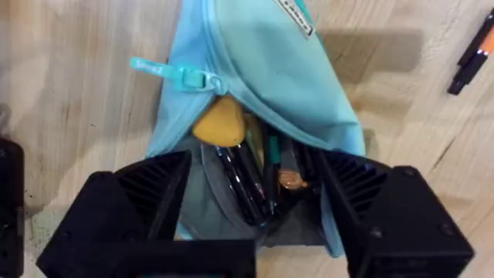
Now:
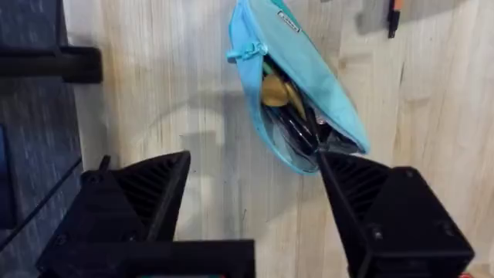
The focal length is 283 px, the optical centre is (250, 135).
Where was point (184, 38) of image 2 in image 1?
out of view
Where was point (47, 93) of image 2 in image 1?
out of view
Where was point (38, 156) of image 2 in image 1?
hidden
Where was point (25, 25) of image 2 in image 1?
out of view
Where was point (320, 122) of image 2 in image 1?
[286, 183]
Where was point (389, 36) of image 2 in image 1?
[450, 90]
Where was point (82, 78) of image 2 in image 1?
out of view
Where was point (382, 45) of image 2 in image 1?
[432, 100]
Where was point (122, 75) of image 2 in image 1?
[22, 10]
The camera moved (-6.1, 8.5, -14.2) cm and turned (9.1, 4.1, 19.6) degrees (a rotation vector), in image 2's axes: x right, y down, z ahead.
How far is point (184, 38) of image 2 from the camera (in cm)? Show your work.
Same point in image 1: out of view, so can't triangulate
Depth ~ 37.2 cm
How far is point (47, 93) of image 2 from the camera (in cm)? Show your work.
Same point in image 1: out of view, so can't triangulate
Depth ~ 120.9 cm
